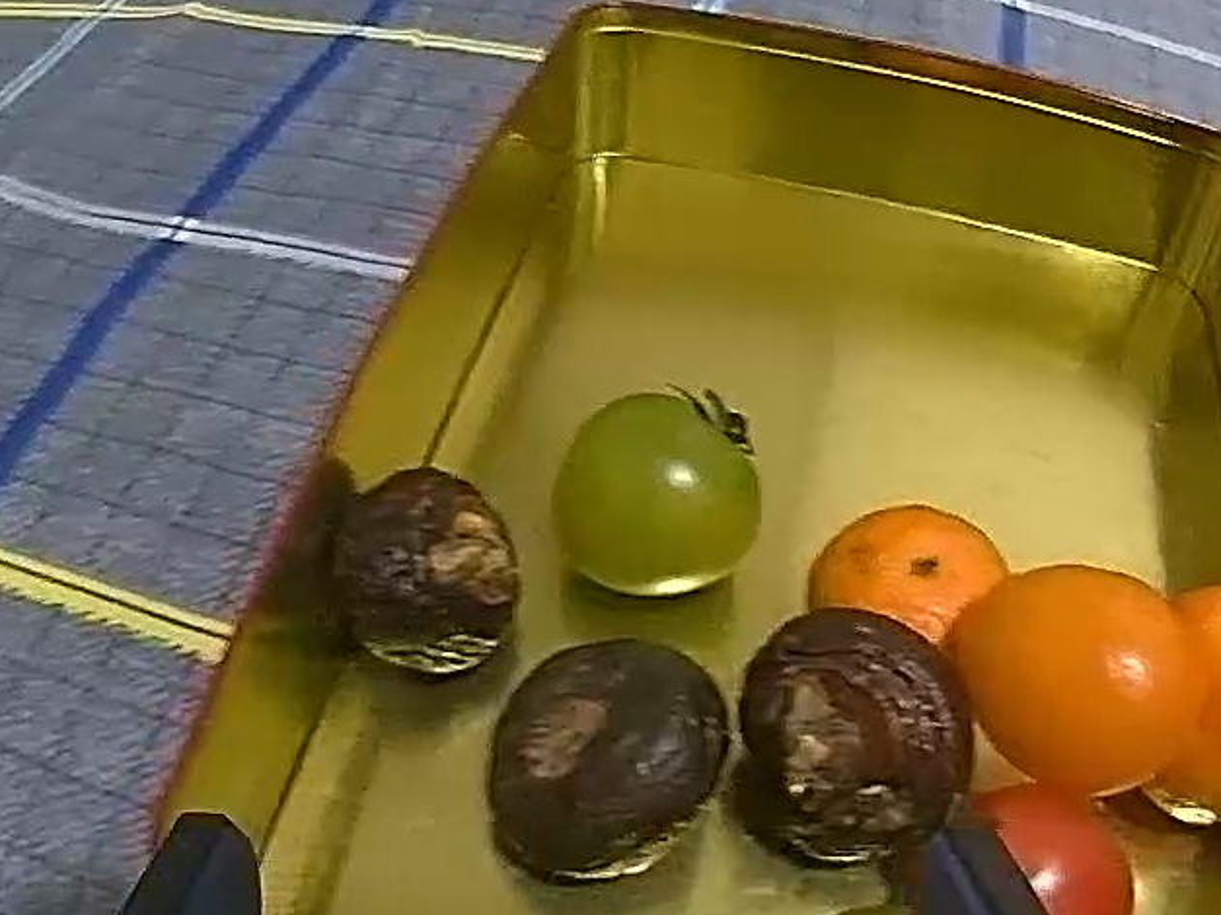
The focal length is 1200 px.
Question: If you edit the photo so the red tomato near [1066, 849] and the green round fruit near [655, 489] trade places, would the red tomato near [1066, 849] then be on the left or right of the green round fruit near [655, 489]? Return JSON.
Answer: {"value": "left"}

Question: Which is horizontally closer to the image's right edge, the red tomato near [1066, 849] or the green round fruit near [655, 489]? Return JSON.
Answer: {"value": "the red tomato"}

